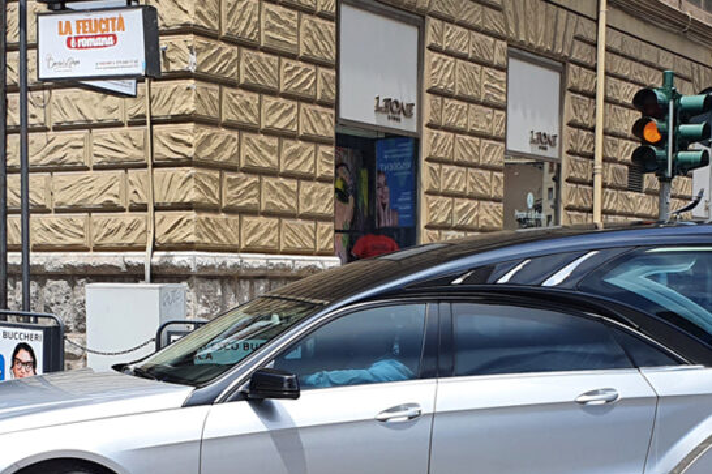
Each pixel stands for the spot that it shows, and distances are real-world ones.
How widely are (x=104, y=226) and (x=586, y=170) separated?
880 centimetres

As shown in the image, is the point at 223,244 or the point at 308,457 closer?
the point at 308,457

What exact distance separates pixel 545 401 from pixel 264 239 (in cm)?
766

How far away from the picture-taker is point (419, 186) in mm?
15621

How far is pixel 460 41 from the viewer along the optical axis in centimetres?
1619

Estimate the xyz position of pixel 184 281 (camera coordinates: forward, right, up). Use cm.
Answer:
(1243, -169, -44)

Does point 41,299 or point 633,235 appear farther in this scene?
point 41,299

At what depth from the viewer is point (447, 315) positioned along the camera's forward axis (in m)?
5.86

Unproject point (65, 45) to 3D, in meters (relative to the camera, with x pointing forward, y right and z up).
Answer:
(11.56, -2.62, 1.73)

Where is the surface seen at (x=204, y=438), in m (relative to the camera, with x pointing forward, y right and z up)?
(5.47, -0.67, -0.88)

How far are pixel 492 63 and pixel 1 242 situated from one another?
25.0ft

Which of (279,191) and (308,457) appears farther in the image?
(279,191)

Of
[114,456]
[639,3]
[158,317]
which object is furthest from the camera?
[639,3]

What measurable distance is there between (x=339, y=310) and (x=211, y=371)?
66cm

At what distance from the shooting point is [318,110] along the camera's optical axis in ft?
45.5

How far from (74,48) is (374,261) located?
5.90 m

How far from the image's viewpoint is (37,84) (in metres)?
13.3

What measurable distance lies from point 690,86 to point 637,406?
17.1 metres

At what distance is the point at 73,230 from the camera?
13094 millimetres

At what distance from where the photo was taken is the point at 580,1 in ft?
61.6

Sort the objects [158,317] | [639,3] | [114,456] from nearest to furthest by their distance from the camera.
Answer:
[114,456] < [158,317] < [639,3]

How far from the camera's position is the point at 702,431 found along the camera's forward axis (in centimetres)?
594

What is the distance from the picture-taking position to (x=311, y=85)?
1373 cm
